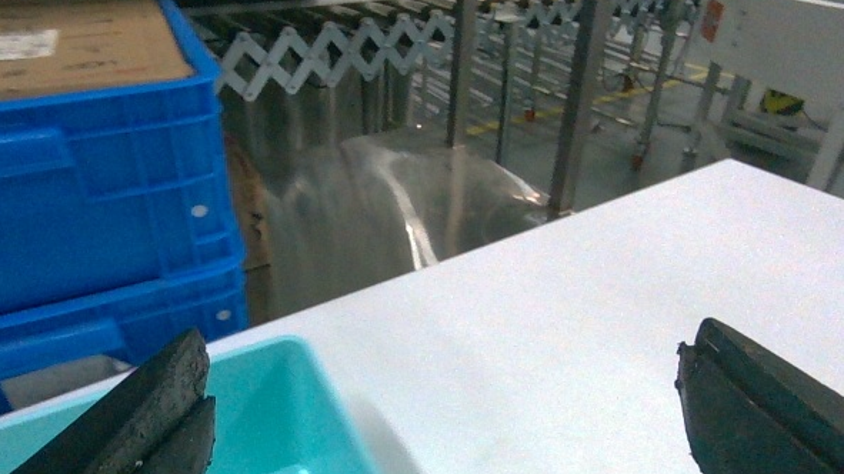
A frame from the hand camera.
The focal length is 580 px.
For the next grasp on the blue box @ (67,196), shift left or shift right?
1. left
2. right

1

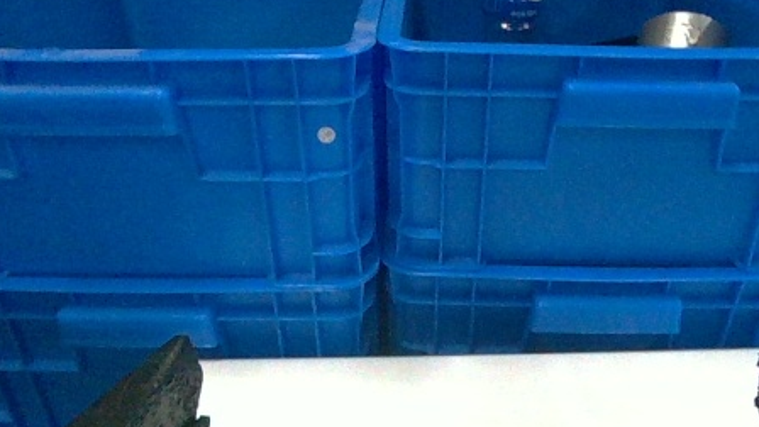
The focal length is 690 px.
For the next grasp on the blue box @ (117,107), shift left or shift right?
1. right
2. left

2

